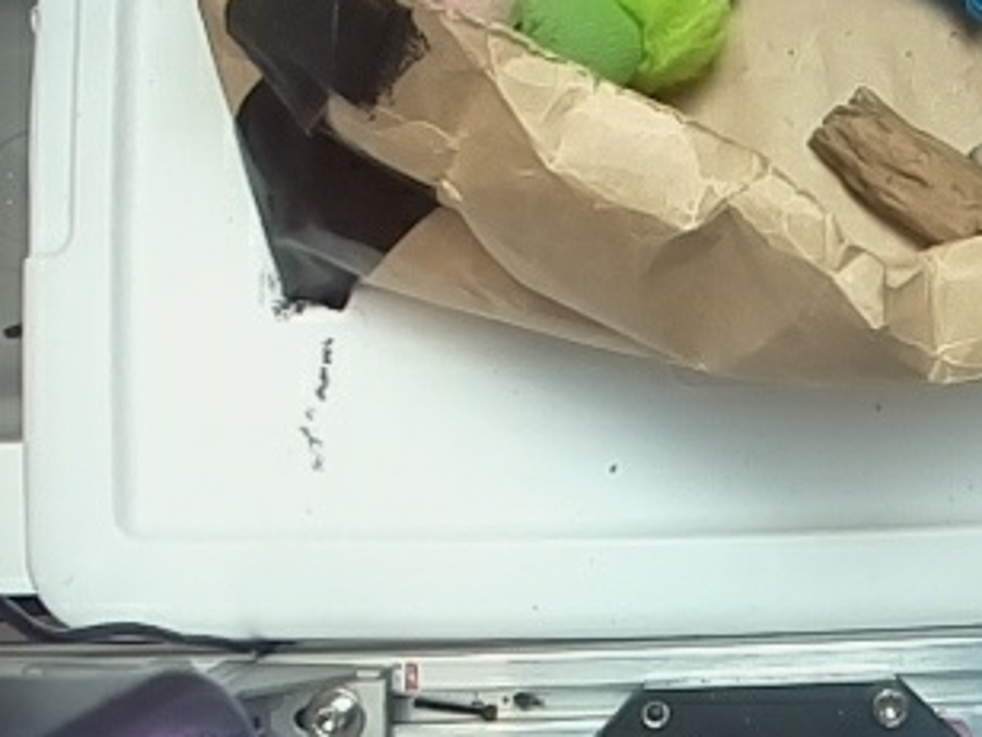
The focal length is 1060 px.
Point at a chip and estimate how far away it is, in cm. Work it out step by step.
Location: (916, 173)
Endpoints: (887, 221), (939, 141)
Span in pixels = √((939 − 887)² + (221 − 141)²) = 95 px
Physical span ≈ 2.5 cm
Distance from the camera = focal length × physical span ÷ span in pixels = 1060 × 2.5 ÷ 95 = 27.9 cm
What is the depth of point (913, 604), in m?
0.29
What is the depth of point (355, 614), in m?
0.29
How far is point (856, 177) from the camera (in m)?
0.29
